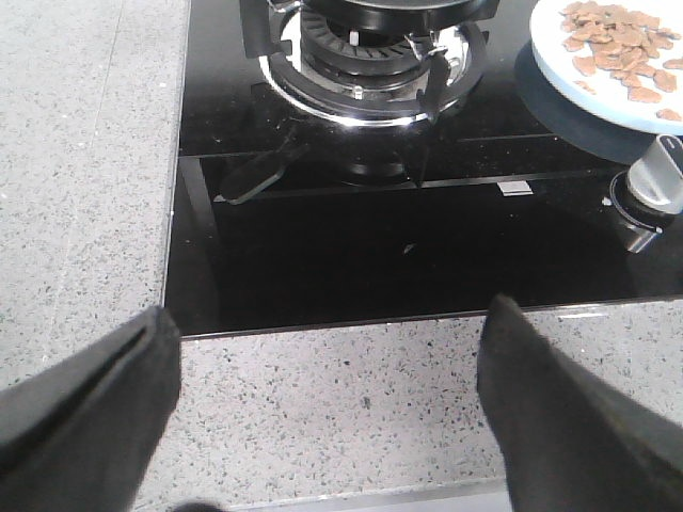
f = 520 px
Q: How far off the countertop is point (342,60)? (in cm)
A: 3.4
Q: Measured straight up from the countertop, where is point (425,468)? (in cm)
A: 0.0
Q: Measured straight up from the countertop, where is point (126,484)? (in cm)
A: 17.2
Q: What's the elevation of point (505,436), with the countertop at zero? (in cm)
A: 16.6
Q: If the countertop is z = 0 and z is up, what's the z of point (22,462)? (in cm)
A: 20.3
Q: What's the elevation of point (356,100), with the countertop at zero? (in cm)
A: 1.7
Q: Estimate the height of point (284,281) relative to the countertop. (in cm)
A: 0.0
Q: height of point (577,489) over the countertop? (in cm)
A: 18.5
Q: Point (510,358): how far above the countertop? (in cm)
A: 17.5
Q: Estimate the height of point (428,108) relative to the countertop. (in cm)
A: 1.6
